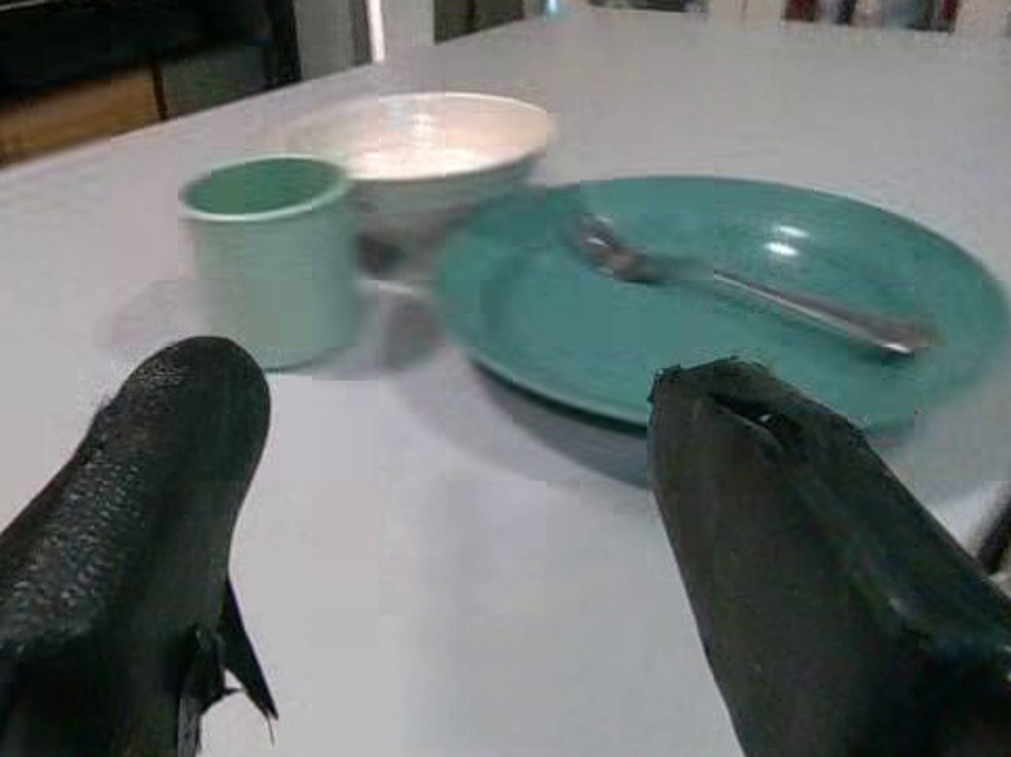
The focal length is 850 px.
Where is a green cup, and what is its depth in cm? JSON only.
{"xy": [268, 220], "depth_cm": 34.8}
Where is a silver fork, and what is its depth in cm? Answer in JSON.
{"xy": [626, 262], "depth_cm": 42.1}
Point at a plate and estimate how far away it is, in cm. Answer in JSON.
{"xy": [576, 335], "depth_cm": 38.1}
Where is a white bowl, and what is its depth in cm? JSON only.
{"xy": [423, 151], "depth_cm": 54.2}
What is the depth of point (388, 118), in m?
0.546
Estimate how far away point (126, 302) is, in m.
0.464
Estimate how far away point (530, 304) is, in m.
0.404
